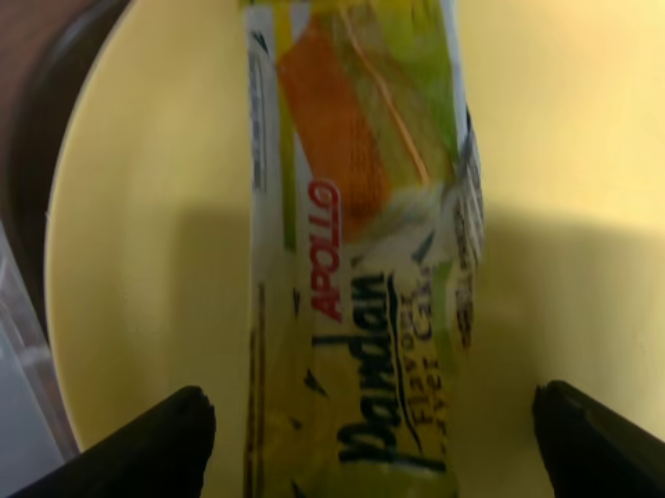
<question>Camera-to-plate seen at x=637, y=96 range?
[1] 21.8 centimetres
[2] 10.2 centimetres</question>
<answer>2</answer>
<question>In the wrist image, what vertical offset does the plate have from the end effector's pointing axis?
[1] up by 5.9 centimetres
[2] down by 5.9 centimetres</question>
<answer>1</answer>
<question>sideways move needed to align with the plate?
[1] left by 6.2 centimetres
[2] right by 6.2 centimetres</question>
<answer>2</answer>
